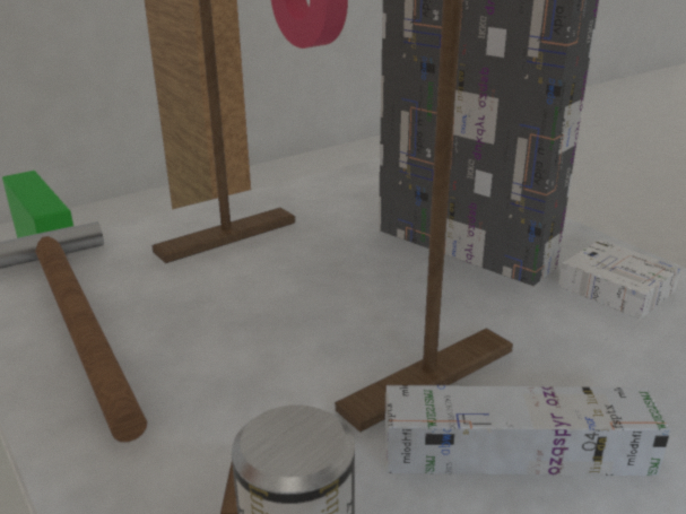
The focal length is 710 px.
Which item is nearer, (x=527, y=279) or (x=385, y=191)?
(x=527, y=279)

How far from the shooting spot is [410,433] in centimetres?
45.0

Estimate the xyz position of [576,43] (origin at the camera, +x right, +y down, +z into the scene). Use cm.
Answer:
(19.4, -17.7, 59.0)

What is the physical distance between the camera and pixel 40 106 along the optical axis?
2.581 meters

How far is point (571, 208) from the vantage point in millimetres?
2749

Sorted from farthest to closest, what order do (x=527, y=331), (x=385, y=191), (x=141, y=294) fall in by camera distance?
(x=385, y=191), (x=141, y=294), (x=527, y=331)

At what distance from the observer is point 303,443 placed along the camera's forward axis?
0.301 meters

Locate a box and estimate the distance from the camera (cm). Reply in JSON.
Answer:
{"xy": [494, 115], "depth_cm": 64.5}

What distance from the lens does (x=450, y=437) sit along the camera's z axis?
0.451 meters

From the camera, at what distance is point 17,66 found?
8.163 ft

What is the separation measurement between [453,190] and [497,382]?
225mm

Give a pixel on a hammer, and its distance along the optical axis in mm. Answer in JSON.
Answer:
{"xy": [79, 319], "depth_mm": 591}

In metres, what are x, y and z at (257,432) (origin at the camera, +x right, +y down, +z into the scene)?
(-0.037, 0.076, 0.308)

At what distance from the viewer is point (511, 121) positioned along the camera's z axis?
2.086 ft

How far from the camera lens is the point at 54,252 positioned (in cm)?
69.8

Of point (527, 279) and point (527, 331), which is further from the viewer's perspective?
point (527, 279)

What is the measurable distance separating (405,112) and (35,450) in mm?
448

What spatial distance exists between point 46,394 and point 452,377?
0.311 metres

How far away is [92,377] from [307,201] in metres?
0.401
